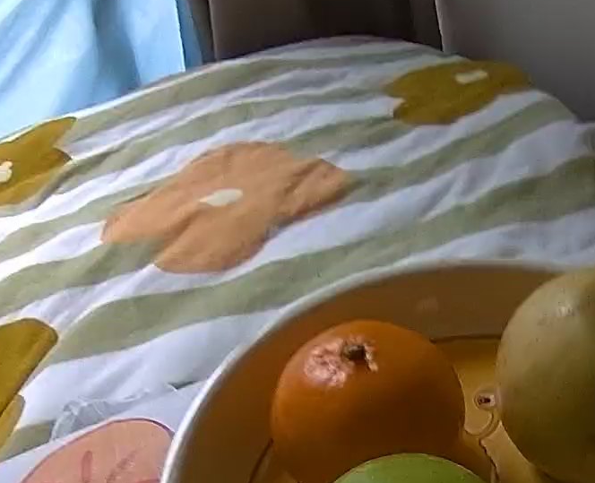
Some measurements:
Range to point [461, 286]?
The distance between the lens and point [461, 286] is 25.9 centimetres.
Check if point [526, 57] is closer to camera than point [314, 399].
No
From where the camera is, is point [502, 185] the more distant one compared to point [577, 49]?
No
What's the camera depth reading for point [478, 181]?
The camera is separated from point [478, 181] by 72.8 centimetres.
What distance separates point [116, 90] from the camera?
The distance from the camera to point [116, 90] is 148.5 centimetres.
